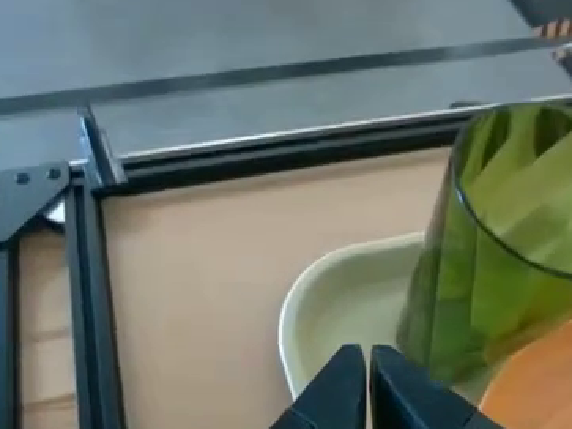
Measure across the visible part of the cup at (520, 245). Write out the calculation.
Actual span ≈ 9.1 cm
Opposite edges: (455, 145), (568, 318)
Span in the image = √((568 − 455)² + (318 − 145)²) = 207 px
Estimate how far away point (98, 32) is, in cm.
197.0
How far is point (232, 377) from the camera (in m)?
0.353
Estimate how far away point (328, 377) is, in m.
0.088
